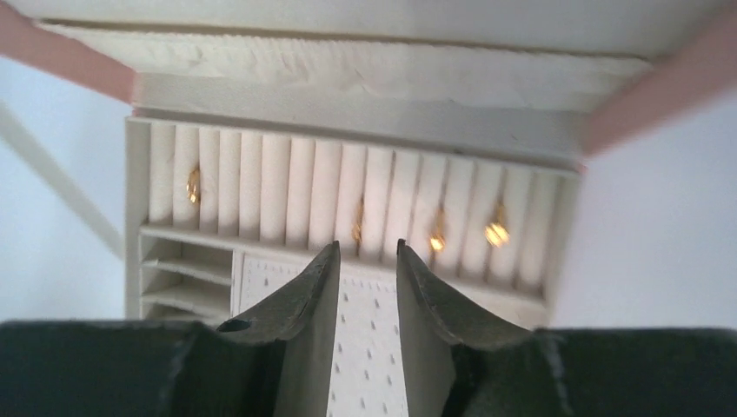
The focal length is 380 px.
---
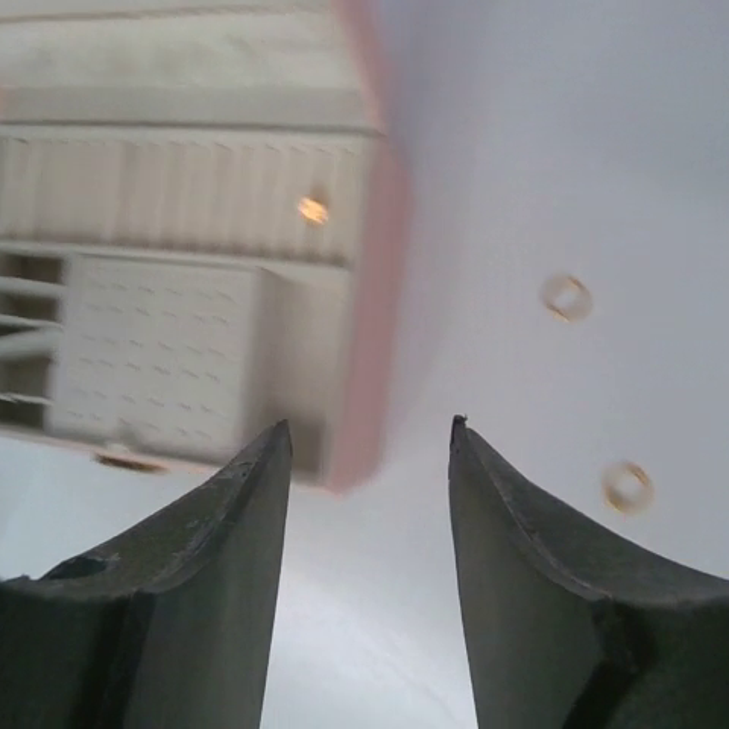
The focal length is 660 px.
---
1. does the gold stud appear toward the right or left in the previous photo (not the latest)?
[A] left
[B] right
[A]
